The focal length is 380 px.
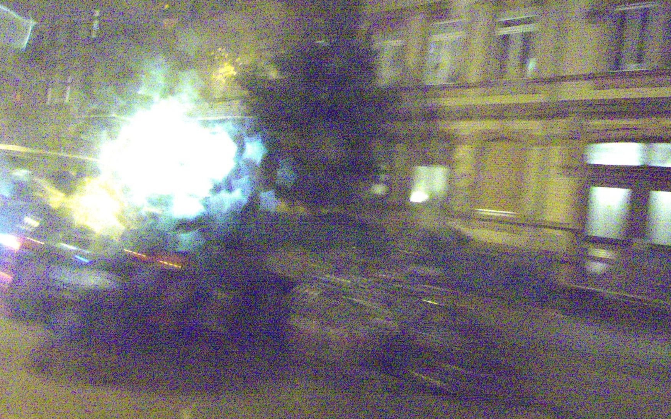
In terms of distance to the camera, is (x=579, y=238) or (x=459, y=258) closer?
(x=459, y=258)

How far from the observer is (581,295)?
842 centimetres

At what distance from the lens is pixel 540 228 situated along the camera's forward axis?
32.3 ft

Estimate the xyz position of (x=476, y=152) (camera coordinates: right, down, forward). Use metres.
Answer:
(3.99, -1.57, 10.93)

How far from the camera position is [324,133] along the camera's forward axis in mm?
9505

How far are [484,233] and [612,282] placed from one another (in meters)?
3.10

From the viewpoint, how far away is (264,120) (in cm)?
966

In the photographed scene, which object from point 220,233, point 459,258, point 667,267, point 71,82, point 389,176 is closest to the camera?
point 220,233

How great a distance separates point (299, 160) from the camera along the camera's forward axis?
29.5ft

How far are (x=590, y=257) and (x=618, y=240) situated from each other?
2.34 ft

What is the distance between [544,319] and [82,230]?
21.6 ft

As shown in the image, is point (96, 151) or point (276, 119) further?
point (96, 151)

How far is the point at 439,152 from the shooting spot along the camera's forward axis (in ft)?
38.4

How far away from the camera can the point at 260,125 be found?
9373mm

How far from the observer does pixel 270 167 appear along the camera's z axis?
10.1m

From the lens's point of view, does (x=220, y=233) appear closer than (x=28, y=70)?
Yes

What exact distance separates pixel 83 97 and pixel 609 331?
2658 cm

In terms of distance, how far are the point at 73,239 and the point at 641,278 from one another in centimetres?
1123

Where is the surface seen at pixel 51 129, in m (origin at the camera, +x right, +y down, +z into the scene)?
(-18.12, -4.94, 24.02)

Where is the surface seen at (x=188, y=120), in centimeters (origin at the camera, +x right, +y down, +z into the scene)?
(-658, -384, 1695)

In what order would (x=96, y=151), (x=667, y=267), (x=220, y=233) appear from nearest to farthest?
(x=220, y=233) → (x=667, y=267) → (x=96, y=151)

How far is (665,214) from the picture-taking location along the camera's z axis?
29.6 ft

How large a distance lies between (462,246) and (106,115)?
17898 mm
